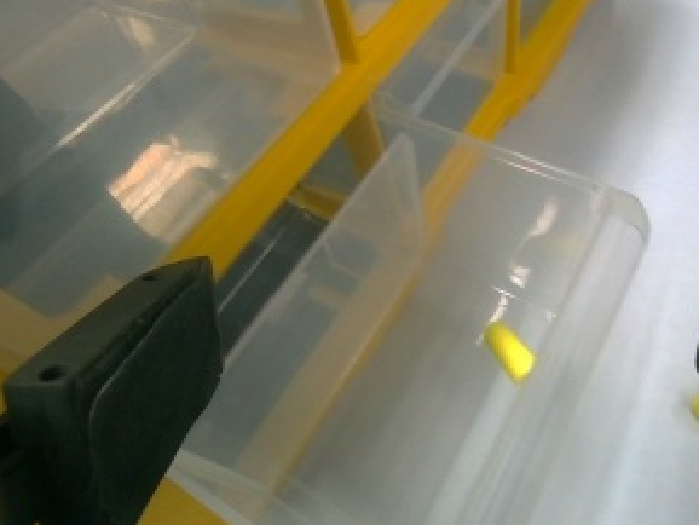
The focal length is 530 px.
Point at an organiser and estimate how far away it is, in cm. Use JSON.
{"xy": [371, 431], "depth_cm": 21.4}
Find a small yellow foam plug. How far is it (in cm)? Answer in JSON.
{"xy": [509, 347], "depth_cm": 19.1}
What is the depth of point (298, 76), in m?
0.145
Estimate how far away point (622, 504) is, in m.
0.189
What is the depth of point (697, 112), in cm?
28.7
